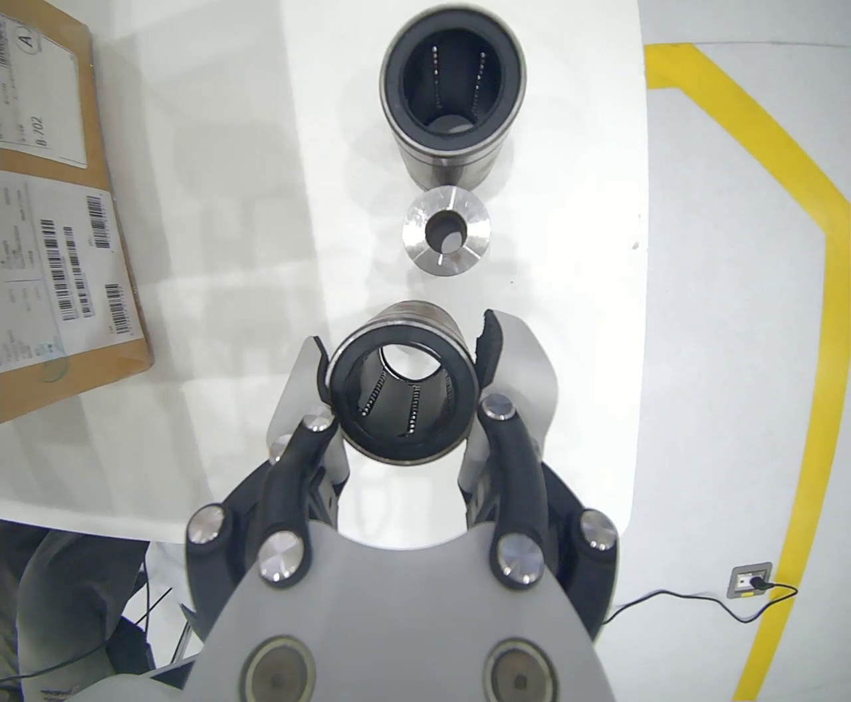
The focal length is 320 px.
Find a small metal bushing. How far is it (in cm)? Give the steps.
Position in the image: (444, 230)
Edge pixels: (414, 263), (478, 199)
Span in pixels = sqrt((478 - 414)^2 + (263 - 199)^2) = 91 px
Real span ≈ 3.8 cm
Depth = focal length * real span / span in pixels = 320 * 3.8 / 91 = 13.4 cm
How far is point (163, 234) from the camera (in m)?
0.204
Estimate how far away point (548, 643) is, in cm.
4.7
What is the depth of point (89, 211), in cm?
18.2
